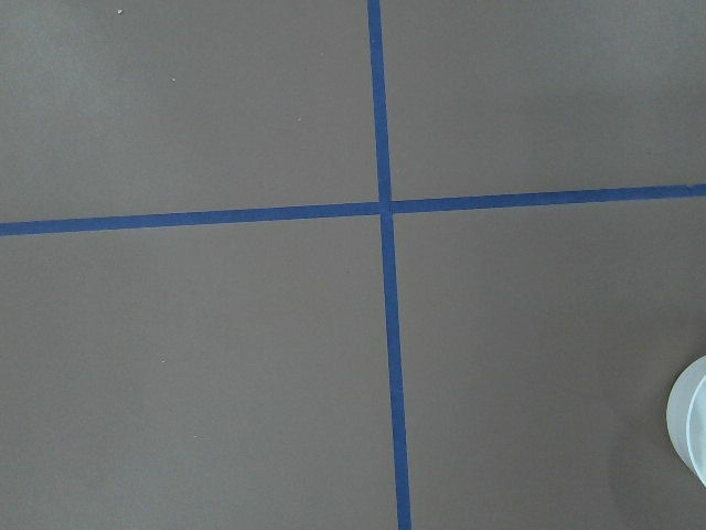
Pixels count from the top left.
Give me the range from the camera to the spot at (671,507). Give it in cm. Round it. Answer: 38 cm.
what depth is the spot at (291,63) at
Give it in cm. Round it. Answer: 40 cm.
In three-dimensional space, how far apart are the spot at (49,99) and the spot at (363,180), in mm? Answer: 258 mm.
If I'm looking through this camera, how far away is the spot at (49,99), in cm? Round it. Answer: 41 cm.
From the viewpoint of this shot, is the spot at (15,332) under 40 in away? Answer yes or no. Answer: Yes.
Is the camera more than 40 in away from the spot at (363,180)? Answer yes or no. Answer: No.
